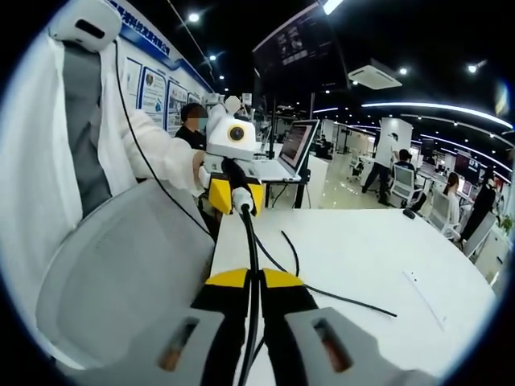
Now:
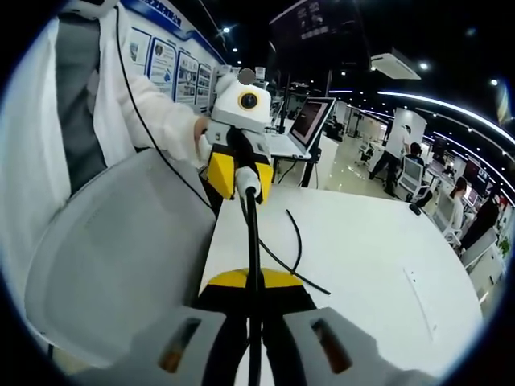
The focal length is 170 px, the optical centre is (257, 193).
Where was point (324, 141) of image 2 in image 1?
[313, 162]
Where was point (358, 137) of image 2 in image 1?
[348, 153]
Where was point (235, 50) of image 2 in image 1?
[222, 77]
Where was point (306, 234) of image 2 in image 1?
[302, 251]
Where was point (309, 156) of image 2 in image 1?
[299, 178]
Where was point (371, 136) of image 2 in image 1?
[360, 150]
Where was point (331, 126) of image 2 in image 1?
[320, 146]
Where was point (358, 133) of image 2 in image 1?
[347, 149]
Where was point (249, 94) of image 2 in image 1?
[237, 128]
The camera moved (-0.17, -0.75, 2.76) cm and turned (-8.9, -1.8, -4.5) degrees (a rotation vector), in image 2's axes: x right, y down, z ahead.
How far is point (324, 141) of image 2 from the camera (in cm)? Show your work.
Same point in image 1: (313, 162)
Lens distortion: too large to triangulate
Depth by eye ≈ 186.9 cm
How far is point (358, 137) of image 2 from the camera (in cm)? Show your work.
Same point in image 1: (348, 153)
Lens distortion: too large to triangulate
Depth by eye ≈ 457.7 cm
